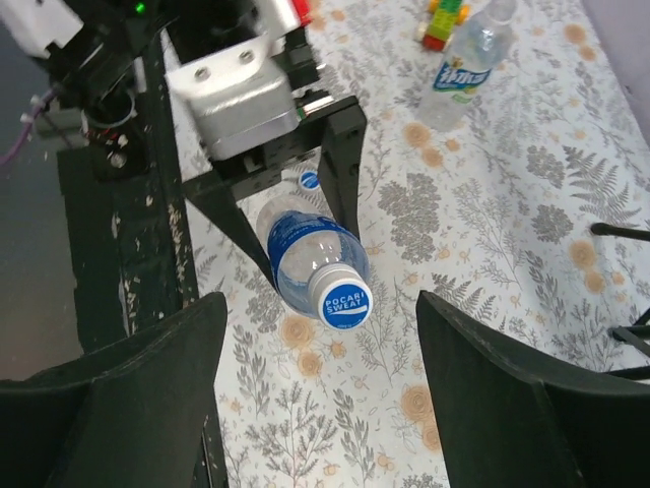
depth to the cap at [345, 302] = 0.201 metres
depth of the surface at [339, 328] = 0.205 metres
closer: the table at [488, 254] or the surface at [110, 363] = The surface at [110, 363]
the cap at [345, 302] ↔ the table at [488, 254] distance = 0.401 metres
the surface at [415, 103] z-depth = 0.594 metres
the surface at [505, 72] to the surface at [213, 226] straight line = 0.508 metres
